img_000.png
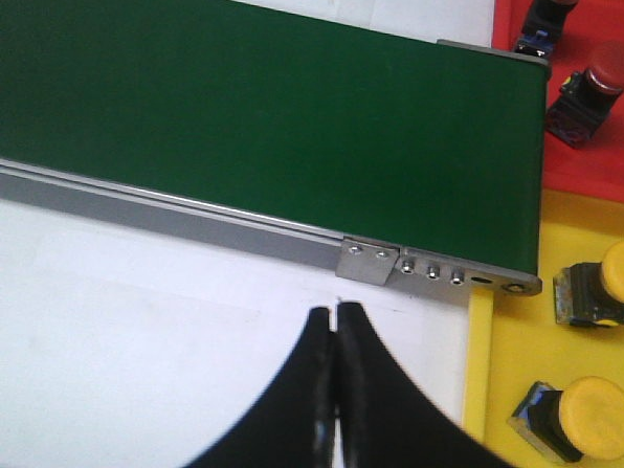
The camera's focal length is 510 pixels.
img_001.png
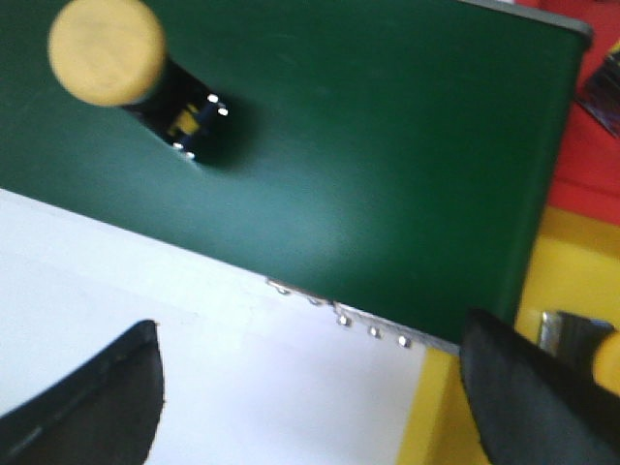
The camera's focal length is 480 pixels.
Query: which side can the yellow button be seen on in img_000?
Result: right
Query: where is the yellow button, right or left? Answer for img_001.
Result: left
